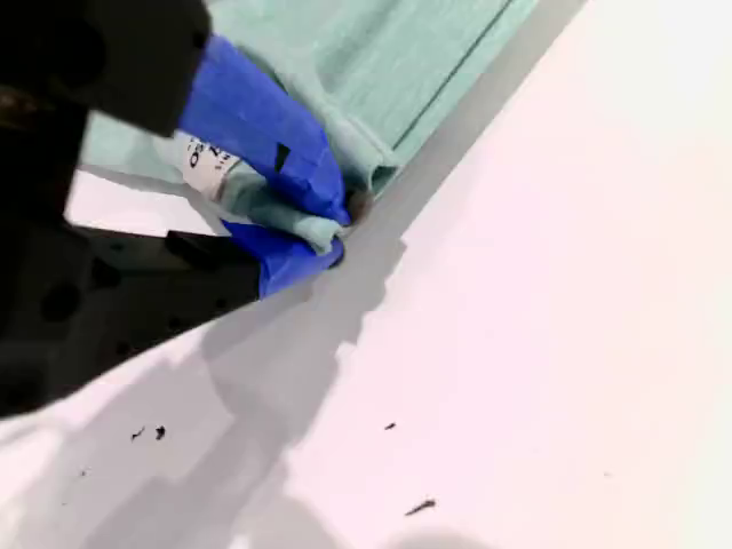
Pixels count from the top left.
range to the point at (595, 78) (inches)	6
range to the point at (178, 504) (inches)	5
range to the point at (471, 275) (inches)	5
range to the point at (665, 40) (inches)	6
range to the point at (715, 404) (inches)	4
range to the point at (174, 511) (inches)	5
